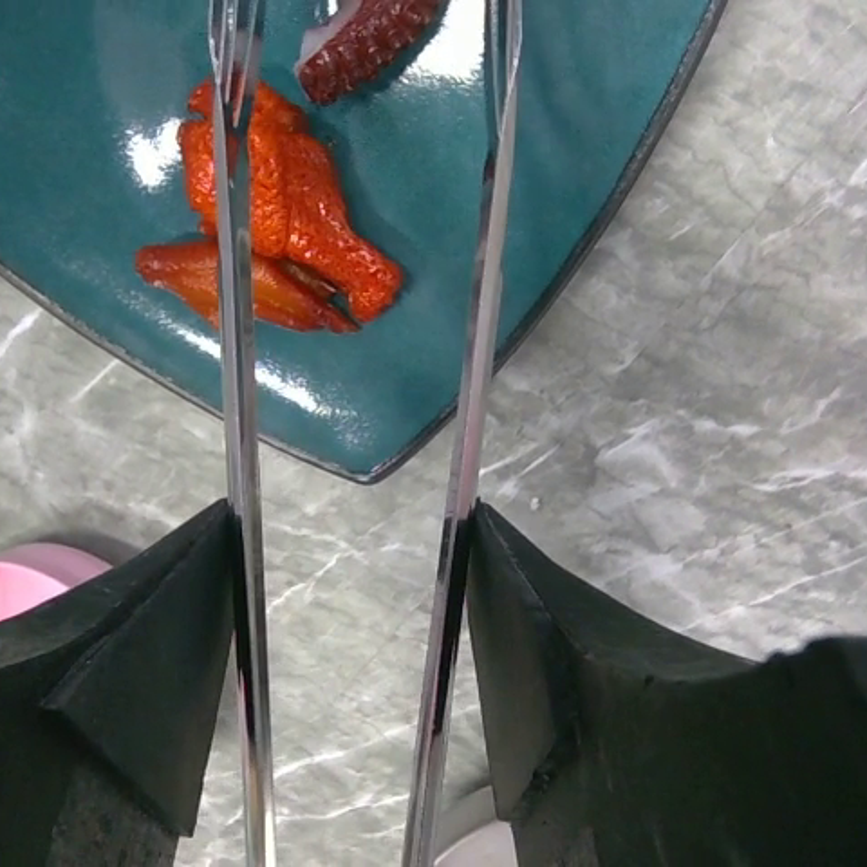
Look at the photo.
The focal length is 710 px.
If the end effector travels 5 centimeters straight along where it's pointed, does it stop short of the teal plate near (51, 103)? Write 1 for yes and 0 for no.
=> 1
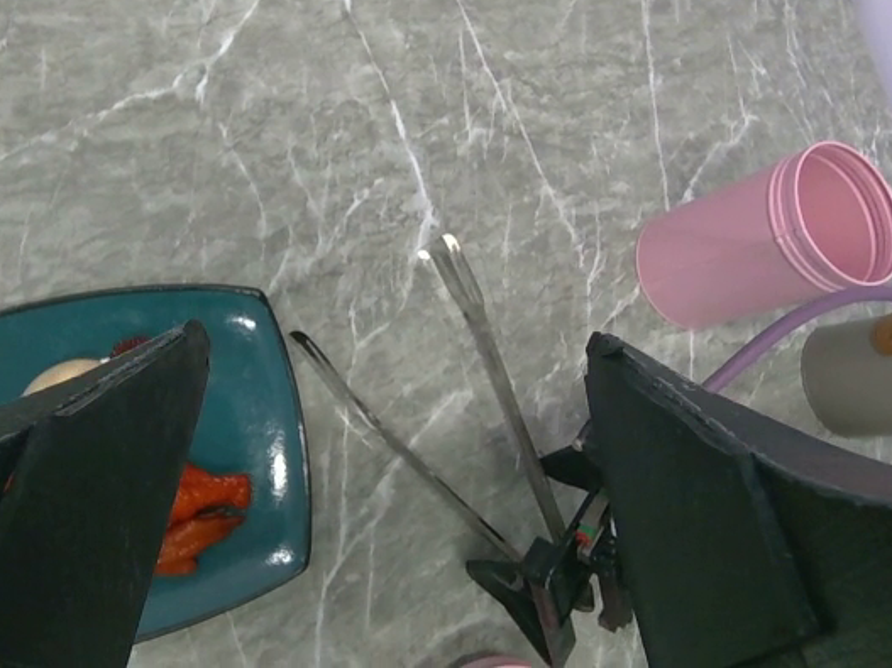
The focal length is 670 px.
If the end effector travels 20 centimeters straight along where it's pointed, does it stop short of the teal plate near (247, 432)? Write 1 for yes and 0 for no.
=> 0
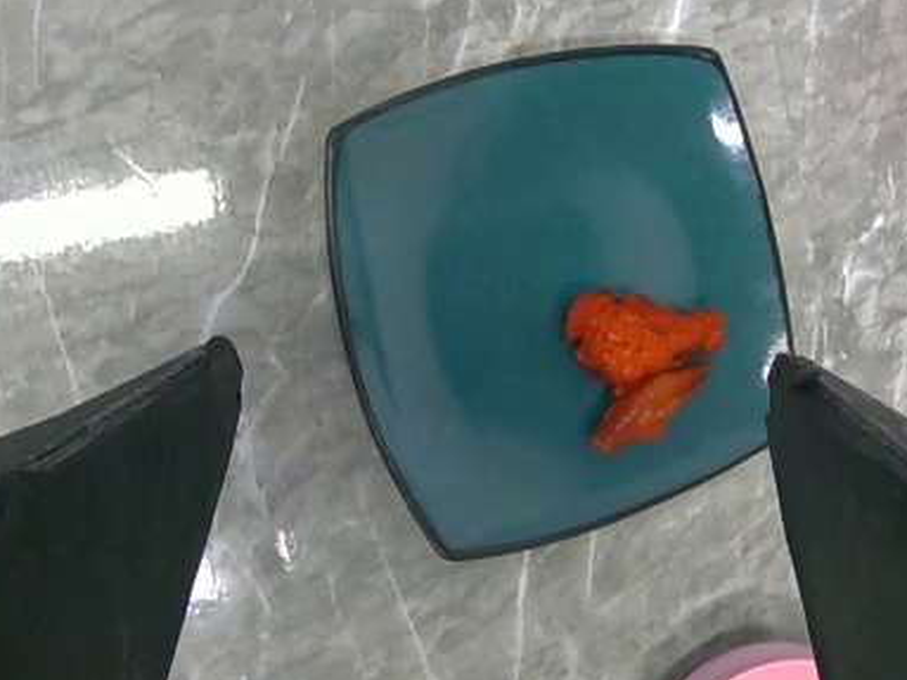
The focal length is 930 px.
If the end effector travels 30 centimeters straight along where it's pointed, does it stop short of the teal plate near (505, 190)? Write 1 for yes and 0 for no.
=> 0
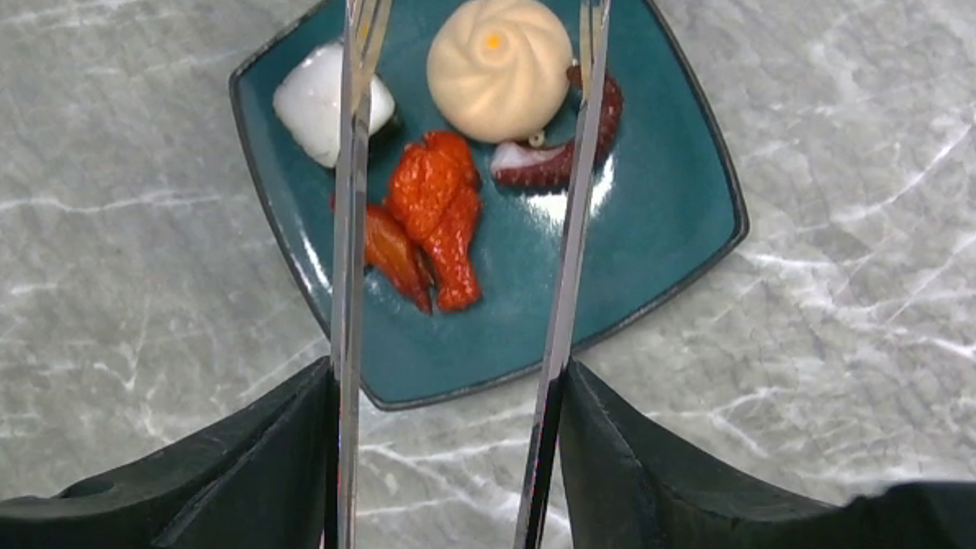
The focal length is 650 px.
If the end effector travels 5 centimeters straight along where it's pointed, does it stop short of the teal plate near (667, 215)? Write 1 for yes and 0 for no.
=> 1
